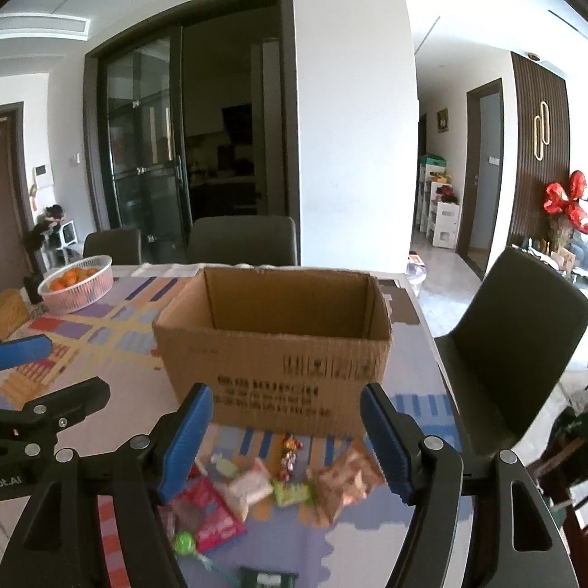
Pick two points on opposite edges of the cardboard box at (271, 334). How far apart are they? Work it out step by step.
Physical size ≈ 19.8 cm
Edge pixels: (266, 429), (276, 270)
Apparent size = √((276 - 266)² + (429 - 270)²) = 159 px
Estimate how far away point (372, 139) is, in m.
1.123
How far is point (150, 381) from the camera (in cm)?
38.8
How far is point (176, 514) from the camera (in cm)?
21.5
